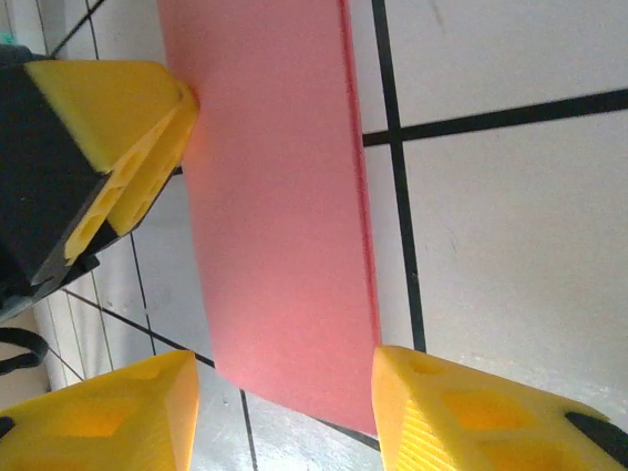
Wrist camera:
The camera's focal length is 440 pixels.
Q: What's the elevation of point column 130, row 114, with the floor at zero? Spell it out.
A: Five centimetres.
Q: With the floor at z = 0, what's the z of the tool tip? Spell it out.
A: Five centimetres.
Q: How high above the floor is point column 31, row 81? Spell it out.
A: Seven centimetres.
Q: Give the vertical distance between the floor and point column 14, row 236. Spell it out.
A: Eight centimetres.
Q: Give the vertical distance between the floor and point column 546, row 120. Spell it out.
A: Zero centimetres.
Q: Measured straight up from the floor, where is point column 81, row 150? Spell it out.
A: Seven centimetres.
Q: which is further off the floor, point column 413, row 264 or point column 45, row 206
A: Point column 45, row 206.
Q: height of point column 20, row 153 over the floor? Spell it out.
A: Eight centimetres.
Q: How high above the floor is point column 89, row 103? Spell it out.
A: Six centimetres.
